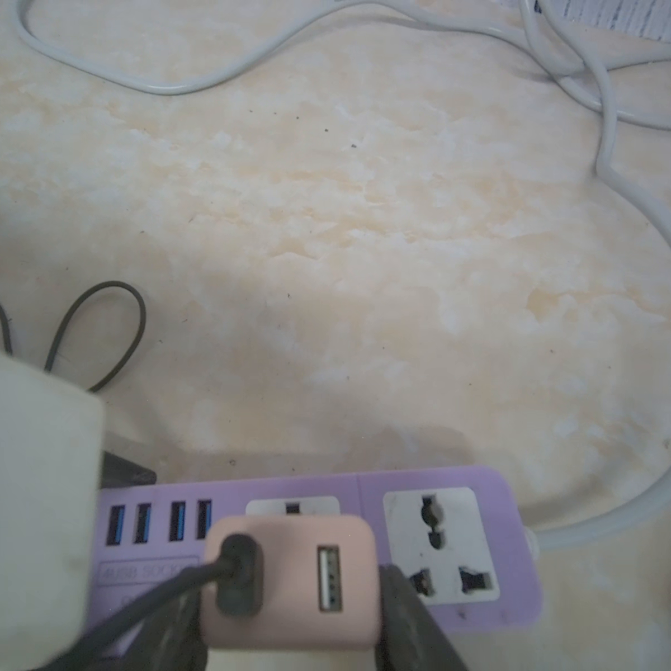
**In this gripper-camera shot, is the power strip at (441, 515) positioned more than 2.9 centimetres from the fingertips, measured point to point? Reply YES or NO.**
YES.

**The power strip at (441, 515) is the target. Which way does the pale pink plug adapter at (321, 571) have to move in the image to reach it, right or left?**
Right.

**Relative to the camera, is the pale pink plug adapter at (321, 571) closer or farther than the power strip at (441, 515)?**
Closer.

